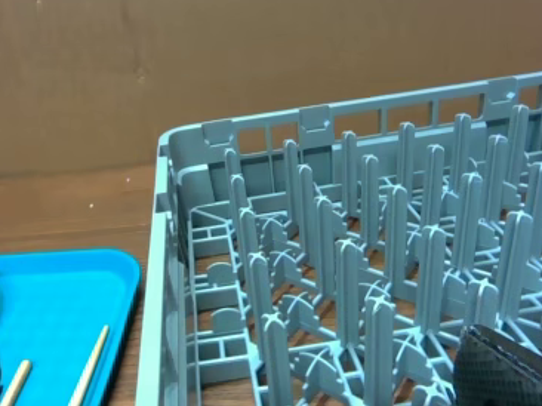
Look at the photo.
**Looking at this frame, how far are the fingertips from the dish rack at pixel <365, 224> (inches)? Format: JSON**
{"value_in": 13.5}

